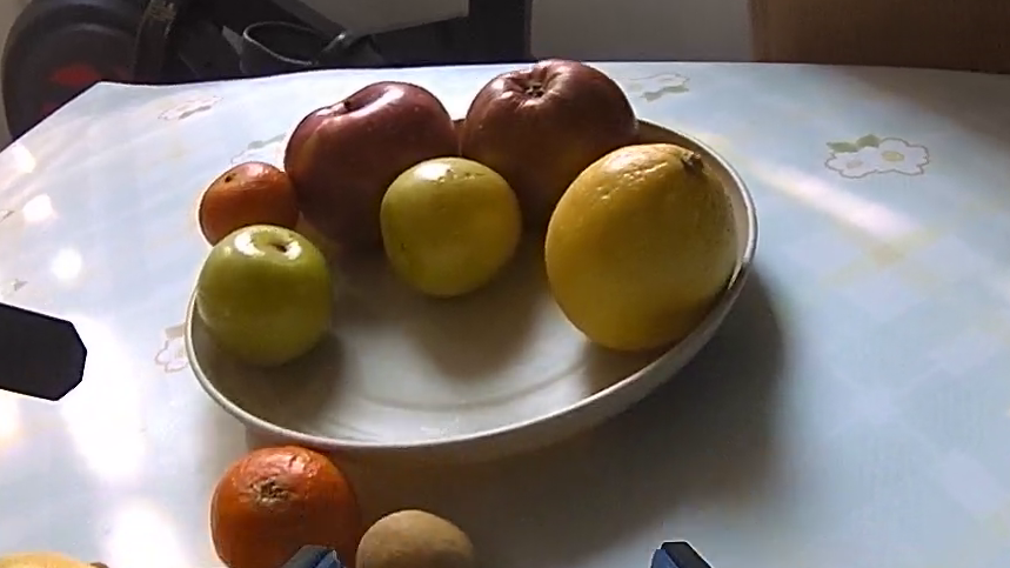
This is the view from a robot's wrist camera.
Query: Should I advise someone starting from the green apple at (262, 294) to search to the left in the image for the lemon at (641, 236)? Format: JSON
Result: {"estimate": "no"}
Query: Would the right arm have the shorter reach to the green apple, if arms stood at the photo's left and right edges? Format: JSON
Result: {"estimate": "no"}
